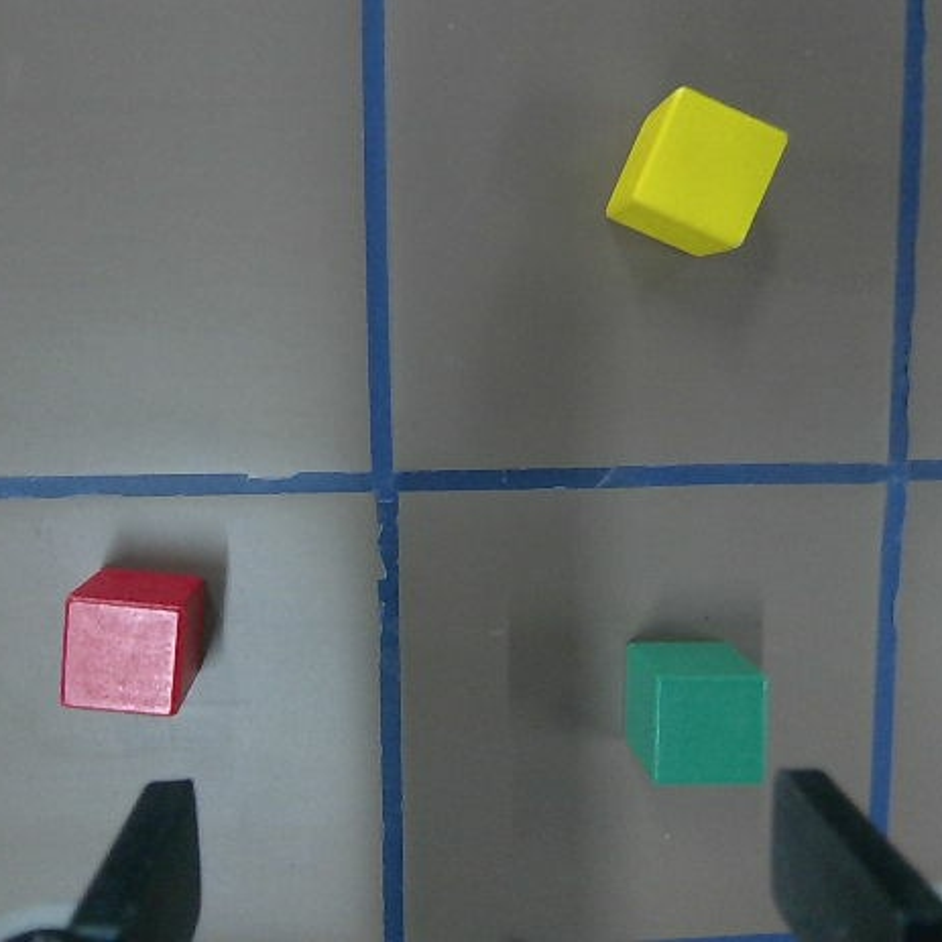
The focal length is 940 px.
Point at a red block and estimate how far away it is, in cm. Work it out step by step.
Pixel: (135, 625)
Edges: (127, 712), (139, 572)
Size in the image = √((139 − 127)² + (712 − 572)²) = 141 px
Real size ≈ 6.2 cm
Distance = focal length × real size / size in the image = 940 × 6.2 / 141 = 41.3 cm
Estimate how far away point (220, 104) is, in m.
0.413
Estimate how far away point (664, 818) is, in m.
0.460
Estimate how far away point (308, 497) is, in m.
0.436
